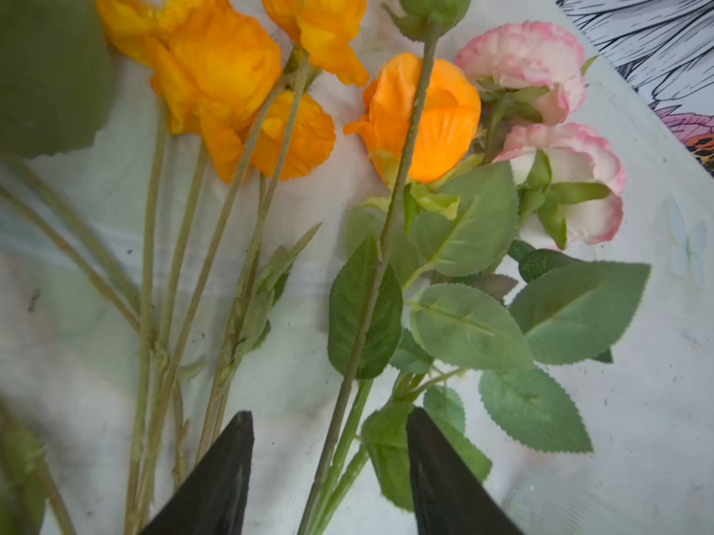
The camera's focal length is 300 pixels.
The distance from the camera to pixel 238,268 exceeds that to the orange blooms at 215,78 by 31 mm.
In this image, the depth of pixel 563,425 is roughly 130 mm.
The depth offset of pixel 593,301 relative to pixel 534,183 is -55 mm.
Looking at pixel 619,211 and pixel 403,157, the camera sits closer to pixel 403,157.
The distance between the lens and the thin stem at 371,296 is 136 mm.
